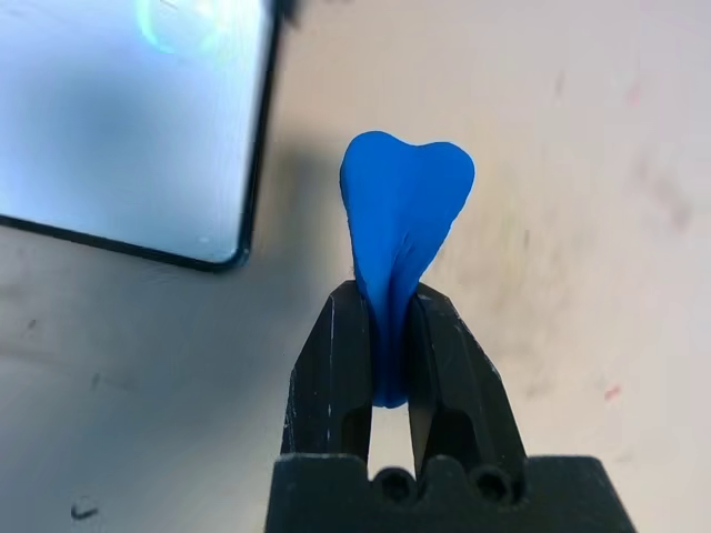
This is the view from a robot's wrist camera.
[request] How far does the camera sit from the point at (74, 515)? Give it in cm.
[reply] Approximately 13.5 cm
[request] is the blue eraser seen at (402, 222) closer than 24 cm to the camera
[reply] Yes
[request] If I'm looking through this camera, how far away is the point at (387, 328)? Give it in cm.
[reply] Approximately 10.6 cm
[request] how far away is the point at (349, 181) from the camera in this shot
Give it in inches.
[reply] Approximately 4.1 in
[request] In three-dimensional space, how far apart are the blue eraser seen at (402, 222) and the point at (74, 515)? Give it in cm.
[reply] Approximately 13.6 cm
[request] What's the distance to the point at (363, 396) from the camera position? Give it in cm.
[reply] Approximately 7.7 cm
